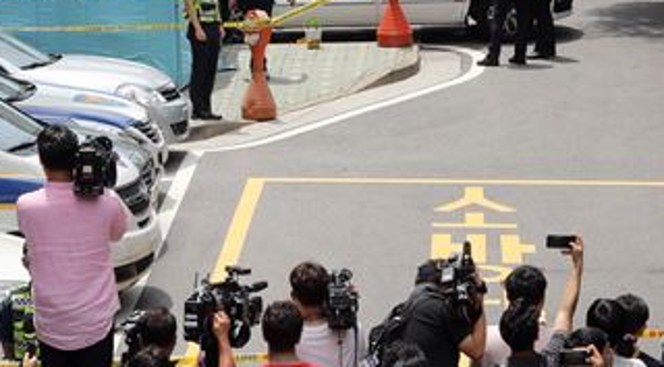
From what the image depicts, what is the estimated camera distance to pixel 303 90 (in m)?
21.9

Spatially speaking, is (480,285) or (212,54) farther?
(212,54)

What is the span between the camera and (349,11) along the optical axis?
24500 mm

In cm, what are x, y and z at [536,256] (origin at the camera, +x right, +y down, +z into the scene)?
(156, 55, 1589)

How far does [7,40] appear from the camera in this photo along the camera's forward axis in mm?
18749

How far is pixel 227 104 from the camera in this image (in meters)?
21.3

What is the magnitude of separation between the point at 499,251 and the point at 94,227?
6.37 meters

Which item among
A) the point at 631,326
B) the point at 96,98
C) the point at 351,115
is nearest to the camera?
the point at 631,326

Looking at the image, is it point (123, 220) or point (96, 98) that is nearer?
point (123, 220)

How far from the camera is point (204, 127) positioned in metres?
20.1

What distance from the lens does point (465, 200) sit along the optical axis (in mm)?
17550

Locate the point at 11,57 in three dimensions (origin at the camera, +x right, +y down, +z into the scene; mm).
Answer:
(-2837, -1120, 18332)

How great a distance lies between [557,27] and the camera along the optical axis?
84.3 ft

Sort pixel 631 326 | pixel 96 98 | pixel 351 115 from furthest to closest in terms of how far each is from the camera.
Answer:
pixel 351 115 > pixel 96 98 > pixel 631 326

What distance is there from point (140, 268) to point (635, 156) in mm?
6149

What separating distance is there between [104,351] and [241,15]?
12.1 meters

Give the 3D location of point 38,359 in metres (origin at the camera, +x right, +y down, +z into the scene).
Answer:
(-1.44, 0.87, 10.21)

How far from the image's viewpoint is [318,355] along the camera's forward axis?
30.6 feet

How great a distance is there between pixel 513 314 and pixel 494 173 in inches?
376

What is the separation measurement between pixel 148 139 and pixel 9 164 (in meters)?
2.41

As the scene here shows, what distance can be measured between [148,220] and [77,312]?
4.68 m

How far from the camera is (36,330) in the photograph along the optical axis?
10.2 m
